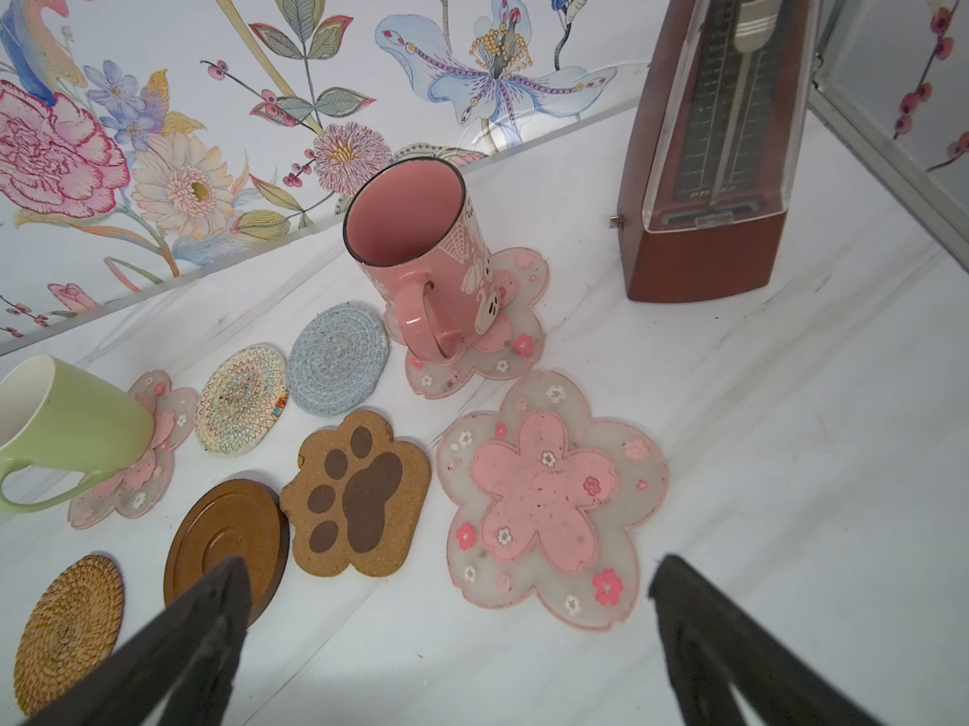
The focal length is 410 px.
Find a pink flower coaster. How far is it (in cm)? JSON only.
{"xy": [553, 478], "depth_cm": 27.7}
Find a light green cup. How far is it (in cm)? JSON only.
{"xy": [57, 419], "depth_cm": 33.1}
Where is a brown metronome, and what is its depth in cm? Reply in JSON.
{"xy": [724, 97], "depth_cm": 20.7}
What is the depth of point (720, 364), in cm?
27.7
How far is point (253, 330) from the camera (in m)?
0.44
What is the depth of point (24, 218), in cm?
47.7
